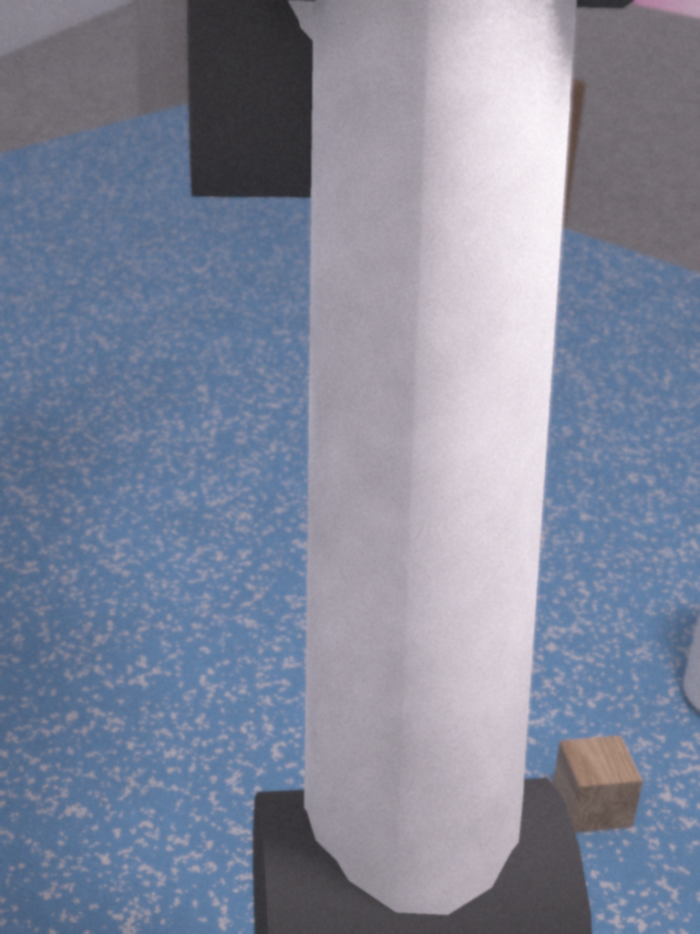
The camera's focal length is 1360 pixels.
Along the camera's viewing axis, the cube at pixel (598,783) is 71.6 cm out.
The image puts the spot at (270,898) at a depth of 45.9 cm.
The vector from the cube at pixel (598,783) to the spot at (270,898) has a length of 30.2 cm.
